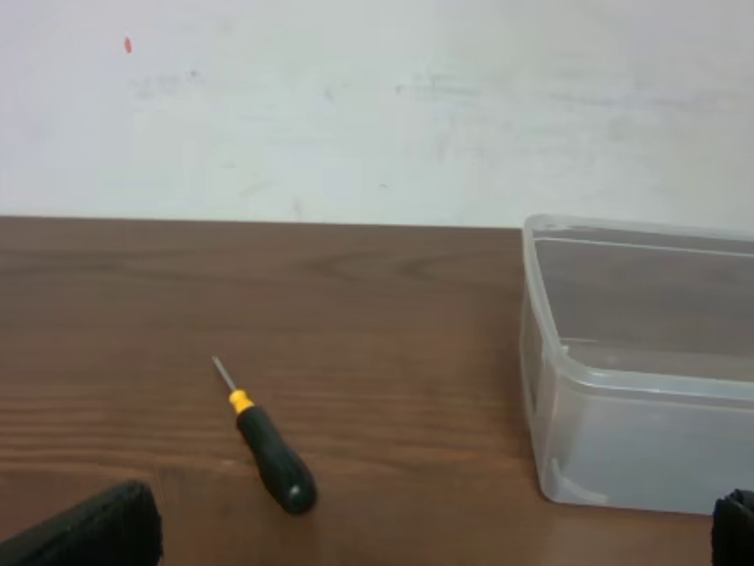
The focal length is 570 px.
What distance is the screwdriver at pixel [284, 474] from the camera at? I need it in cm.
~29.3 cm

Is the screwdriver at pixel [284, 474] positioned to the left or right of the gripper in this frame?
Left

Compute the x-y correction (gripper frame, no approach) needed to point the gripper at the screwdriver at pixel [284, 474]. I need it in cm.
Left by 7.9 cm, then down by 12.9 cm

